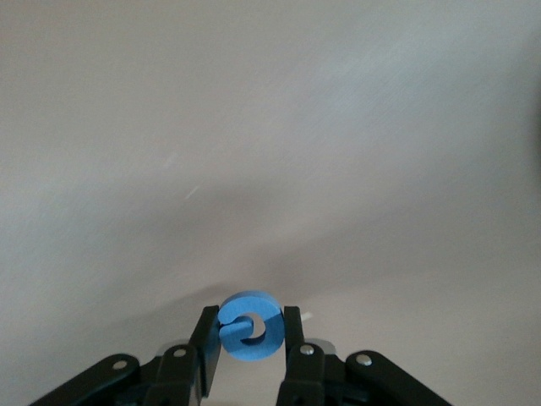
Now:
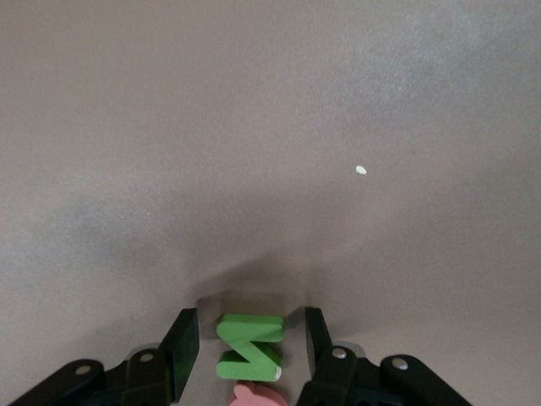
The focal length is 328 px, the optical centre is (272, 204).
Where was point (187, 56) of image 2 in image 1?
[184, 226]
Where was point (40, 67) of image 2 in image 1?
[63, 227]
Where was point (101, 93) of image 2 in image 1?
[113, 250]
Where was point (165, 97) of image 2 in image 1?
[165, 256]
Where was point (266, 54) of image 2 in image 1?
[246, 229]
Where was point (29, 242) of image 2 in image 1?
[41, 362]
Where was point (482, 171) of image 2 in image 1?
[398, 316]
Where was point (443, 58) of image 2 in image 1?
[374, 239]
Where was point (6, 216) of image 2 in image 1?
[22, 342]
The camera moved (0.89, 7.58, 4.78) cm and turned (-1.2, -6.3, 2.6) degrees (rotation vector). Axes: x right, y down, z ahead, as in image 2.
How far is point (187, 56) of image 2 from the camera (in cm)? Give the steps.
Same point in image 1: (184, 226)
Lens distortion: small
With the camera's turn undone = (184, 226) rotated by (1.2, 6.3, -2.6) degrees = (223, 222)
Parallax in y = 222 - 56 = 166 px
Pixels from centre = 222 - 204 = 18 px
Depth = (focal length × move down - pixels from centre × move ahead) / parallax = (328 × 7.58 - 18 × 4.78) / 166 = (2486.24 - 86.04) / 166 = 2400.2 / 166 = 14.5 cm
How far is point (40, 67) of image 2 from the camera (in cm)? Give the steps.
Same point in image 1: (63, 227)
Lens distortion: small
With the camera's turn undone = (63, 227) rotated by (1.2, 6.3, -2.6) degrees = (112, 227)
Parallax in y = 227 - 67 = 160 px
Pixels from centre = 227 - 204 = 23 px
Depth = (focal length × move down - pixels from centre × move ahead) / parallax = (328 × 7.58 - 23 × 4.78) / 160 = (2486.24 - 109.94) / 160 = 2376.3 / 160 = 14.9 cm
